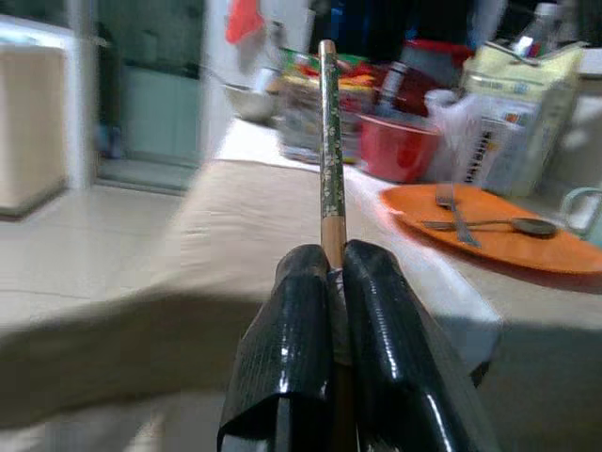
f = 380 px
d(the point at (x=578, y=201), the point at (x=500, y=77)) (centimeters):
23.4
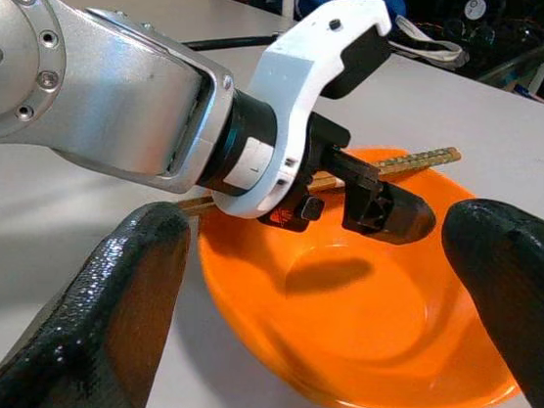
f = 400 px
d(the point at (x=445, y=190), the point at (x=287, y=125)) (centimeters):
15.1
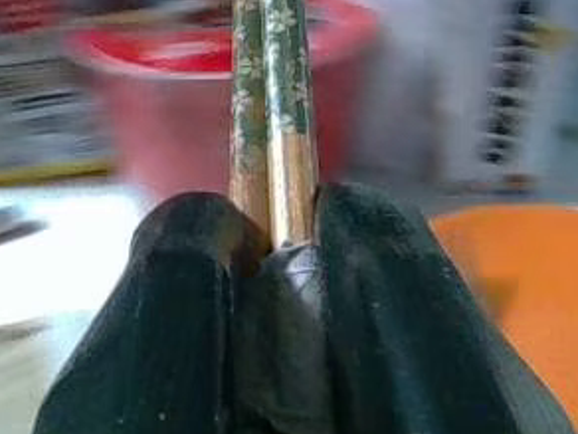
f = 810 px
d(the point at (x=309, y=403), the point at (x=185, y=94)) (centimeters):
24.9
